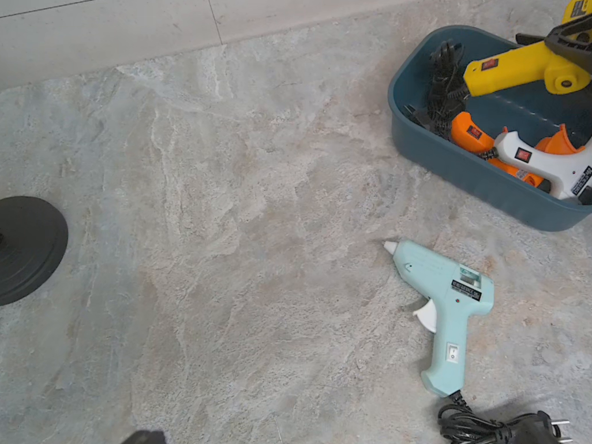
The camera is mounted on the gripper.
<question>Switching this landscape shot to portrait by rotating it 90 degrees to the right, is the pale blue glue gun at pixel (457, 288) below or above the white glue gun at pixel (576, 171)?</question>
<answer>Above</answer>
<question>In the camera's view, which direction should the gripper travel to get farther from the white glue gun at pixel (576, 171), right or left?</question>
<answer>Left</answer>
